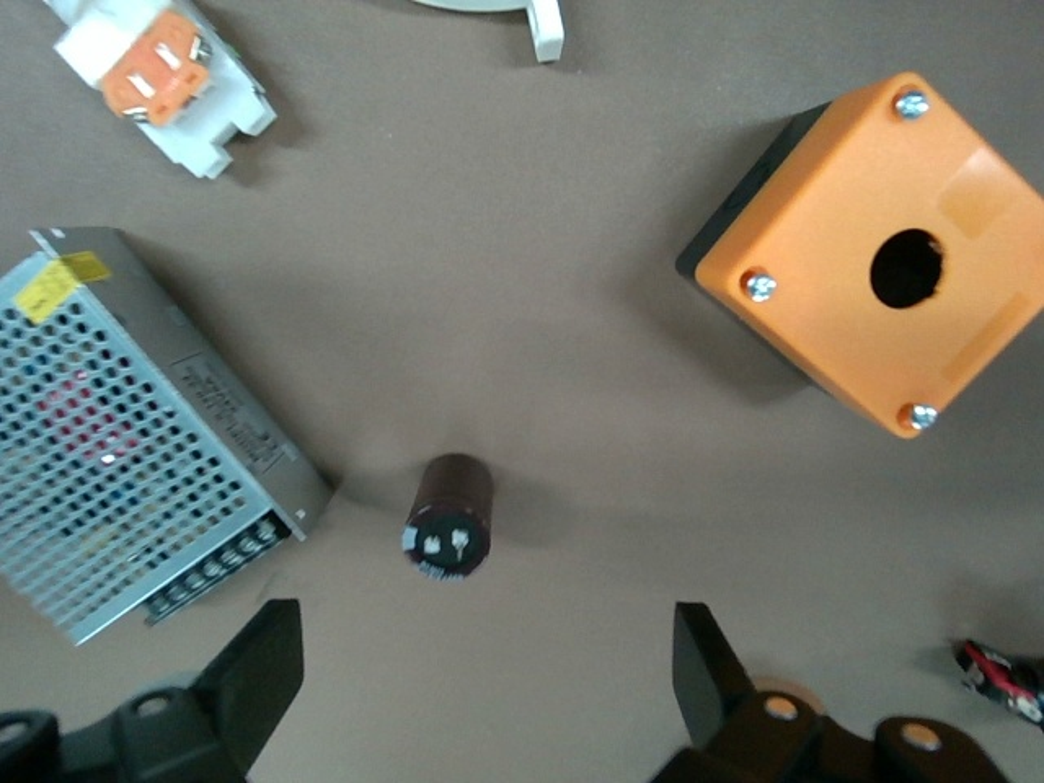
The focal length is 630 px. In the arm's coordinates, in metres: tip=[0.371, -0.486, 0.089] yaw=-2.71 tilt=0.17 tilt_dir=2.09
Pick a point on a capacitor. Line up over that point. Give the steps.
Capacitor: pixel (449, 514)
Where the gripper would land: (494, 543)
Gap right in the image ≈ -0.015 m
Gap up in the image ≈ 0.011 m
Image right, in the arm's axes = (cos(yaw), sin(yaw)) = (cos(-2.71), sin(-2.71)) = (-0.908, -0.418)
Image up, in the arm's axes = (-sin(yaw), cos(yaw)) = (0.418, -0.908)
Move = gap right × image right + gap up × image up = -0.015 × (-0.908, -0.418) + 0.011 × (0.418, -0.908) = (0.018, -0.004) m
New position = tip + move = (0.371, -0.486) + (0.018, -0.004) = (0.389, -0.490) m
Distance to move = √(0.018² + (-0.004)²) = 0.018 m
Lined up before moving (within 0.02 m)? 0.018 < 0.02, so yes
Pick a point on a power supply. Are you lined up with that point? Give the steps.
Power supply: pixel (123, 423)
Where the gripper would land: (494, 543)
Gap right in the image ≈ -0.122 m
Gap up in the image ≈ 0.044 m
Image right, in the arm's axes = (cos(yaw), sin(yaw)) = (cos(-2.71), sin(-2.71)) = (-0.908, -0.418)
Image up, in the arm's axes = (-sin(yaw), cos(yaw)) = (0.418, -0.908)
Move = gap right × image right + gap up × image up = -0.122 × (-0.908, -0.418) + 0.044 × (0.418, -0.908) = (0.129, 0.011) m
New position = tip + move = (0.371, -0.486) + (0.129, 0.011) = (0.500, -0.475) m
Distance to move = √(0.129² + 0.011²) = 0.129 m
Lined up (within 0.02 m)? 0.129 ≥ 0.02, so no
